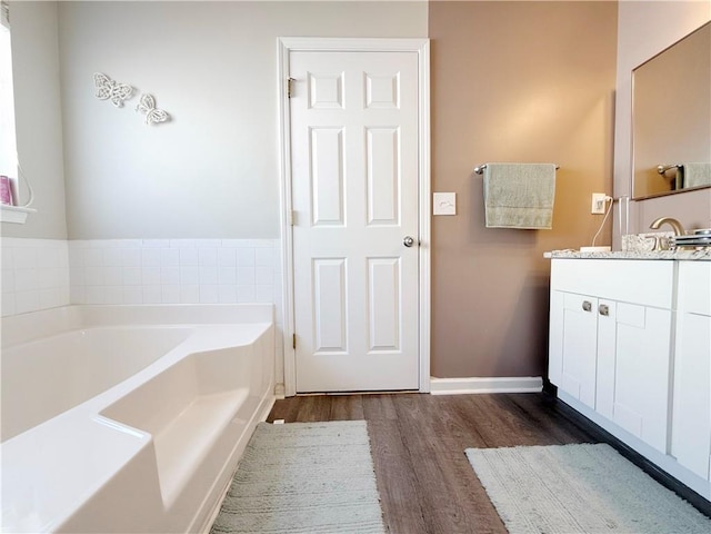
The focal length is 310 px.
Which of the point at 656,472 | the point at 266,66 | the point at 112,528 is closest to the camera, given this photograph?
the point at 112,528

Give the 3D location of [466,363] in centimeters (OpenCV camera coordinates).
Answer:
(67, 58, 186)

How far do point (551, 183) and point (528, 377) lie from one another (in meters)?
1.16

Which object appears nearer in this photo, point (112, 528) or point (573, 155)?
point (112, 528)

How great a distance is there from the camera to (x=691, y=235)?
1.23 metres

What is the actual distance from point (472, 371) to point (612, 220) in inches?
48.4

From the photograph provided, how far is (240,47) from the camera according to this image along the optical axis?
1.71m

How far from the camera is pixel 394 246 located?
1802 mm

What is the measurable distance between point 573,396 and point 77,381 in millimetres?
2390

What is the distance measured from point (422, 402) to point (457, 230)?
1.01 meters

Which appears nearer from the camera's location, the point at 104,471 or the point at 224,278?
the point at 104,471

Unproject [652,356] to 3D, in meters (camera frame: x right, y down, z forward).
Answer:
(1.05, 0.32, 1.08)

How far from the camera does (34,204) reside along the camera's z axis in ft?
5.09

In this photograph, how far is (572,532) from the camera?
0.92m

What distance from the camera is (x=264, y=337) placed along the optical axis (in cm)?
165

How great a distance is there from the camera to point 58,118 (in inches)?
66.0

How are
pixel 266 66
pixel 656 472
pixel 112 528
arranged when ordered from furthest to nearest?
pixel 266 66 > pixel 656 472 > pixel 112 528

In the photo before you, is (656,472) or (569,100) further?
(569,100)

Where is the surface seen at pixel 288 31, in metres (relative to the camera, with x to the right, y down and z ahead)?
(-0.38, -1.31, 1.71)

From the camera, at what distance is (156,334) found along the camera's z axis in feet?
5.39

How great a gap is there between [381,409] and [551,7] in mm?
2472

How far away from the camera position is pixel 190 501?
86 centimetres

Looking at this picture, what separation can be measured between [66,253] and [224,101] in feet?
4.06
